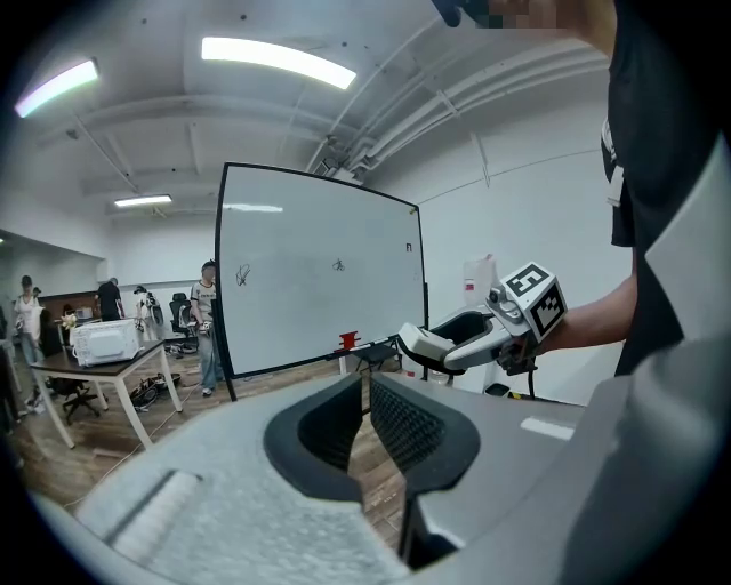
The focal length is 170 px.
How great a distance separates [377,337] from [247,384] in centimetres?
213.1

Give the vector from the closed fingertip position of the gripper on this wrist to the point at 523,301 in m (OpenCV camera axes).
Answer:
(0.191, -0.040, 0.064)

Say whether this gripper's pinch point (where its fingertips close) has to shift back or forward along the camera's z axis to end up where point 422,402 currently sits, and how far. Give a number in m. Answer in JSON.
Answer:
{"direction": "back", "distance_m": 0.043}

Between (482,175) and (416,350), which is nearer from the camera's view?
(416,350)

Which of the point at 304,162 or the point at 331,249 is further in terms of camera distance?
the point at 304,162

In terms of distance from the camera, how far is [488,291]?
1.435 m

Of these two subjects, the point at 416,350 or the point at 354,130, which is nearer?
the point at 416,350

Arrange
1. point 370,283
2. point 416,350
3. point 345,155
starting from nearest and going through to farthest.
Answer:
point 416,350, point 370,283, point 345,155

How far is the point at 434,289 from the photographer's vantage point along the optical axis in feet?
6.545

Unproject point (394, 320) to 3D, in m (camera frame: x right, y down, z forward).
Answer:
(0.190, 0.204, 1.138)

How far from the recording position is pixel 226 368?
1.893ft

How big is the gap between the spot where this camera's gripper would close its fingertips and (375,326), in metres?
0.951

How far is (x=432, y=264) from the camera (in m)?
2.003

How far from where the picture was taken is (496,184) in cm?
135.9

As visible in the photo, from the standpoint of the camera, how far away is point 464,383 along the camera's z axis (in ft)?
4.814

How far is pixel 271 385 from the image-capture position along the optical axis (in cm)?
196.2

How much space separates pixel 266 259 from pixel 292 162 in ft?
10.447

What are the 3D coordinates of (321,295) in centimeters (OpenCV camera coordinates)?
(-22.5, 2.6, 85.0)

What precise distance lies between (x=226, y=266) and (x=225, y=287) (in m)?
0.086

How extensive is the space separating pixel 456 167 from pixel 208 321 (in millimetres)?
3727

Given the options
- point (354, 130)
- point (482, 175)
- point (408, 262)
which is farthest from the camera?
point (354, 130)

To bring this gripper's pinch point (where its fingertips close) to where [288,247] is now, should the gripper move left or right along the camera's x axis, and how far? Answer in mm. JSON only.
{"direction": "left", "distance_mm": 371}

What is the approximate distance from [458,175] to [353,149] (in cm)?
171.7

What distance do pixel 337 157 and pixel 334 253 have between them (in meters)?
2.793

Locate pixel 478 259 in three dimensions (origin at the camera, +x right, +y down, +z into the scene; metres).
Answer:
(1.150, -0.312, 1.587)

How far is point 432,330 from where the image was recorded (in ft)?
0.905

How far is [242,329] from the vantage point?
0.639 meters
